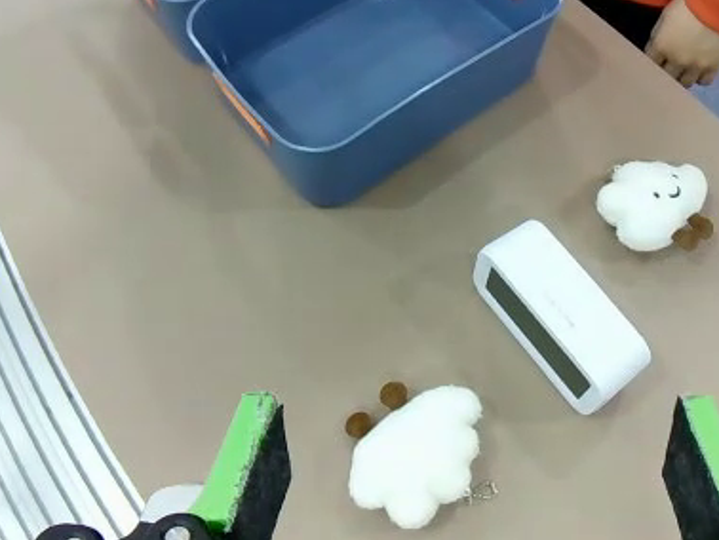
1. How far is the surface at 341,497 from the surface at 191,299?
192 millimetres
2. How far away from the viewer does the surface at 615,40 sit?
622 millimetres
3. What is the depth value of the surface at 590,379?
424 millimetres
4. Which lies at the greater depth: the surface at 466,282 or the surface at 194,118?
the surface at 194,118
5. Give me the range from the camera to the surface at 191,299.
537 millimetres
